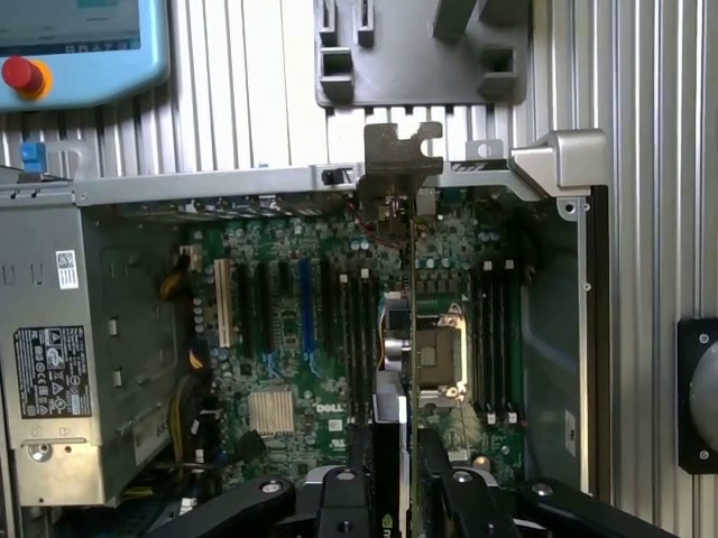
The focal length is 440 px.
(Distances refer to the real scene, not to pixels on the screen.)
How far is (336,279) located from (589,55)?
33.2 centimetres

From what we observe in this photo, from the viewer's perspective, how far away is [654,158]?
1.418ft

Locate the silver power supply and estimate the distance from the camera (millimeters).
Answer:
(67, 337), 297 millimeters

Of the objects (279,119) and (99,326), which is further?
(279,119)

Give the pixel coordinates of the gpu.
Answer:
(412,281)

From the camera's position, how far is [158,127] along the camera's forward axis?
1.472 ft

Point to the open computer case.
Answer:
[226, 185]

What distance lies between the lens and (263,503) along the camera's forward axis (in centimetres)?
9.5

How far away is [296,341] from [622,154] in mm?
373

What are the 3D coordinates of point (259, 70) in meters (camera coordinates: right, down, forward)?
(-0.099, -0.206, 0.442)

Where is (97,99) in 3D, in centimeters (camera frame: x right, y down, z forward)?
(-24.6, -16.5, 41.2)

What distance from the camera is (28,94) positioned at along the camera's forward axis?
40.8 centimetres

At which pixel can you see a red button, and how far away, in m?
[22,75], 0.393 m

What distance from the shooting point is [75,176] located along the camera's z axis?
454 millimetres

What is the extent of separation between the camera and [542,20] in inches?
16.85

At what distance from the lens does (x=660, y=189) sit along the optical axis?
17.11 inches

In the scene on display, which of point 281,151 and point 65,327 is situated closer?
point 65,327

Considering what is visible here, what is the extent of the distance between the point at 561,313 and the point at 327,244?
219 mm

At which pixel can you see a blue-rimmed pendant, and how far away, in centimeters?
(158, 67), 40.9 centimeters

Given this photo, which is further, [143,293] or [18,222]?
[143,293]

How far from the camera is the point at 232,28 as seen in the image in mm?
440

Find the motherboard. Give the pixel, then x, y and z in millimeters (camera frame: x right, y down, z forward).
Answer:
(282, 337), at (-75, 63, 439)

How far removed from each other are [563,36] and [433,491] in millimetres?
467
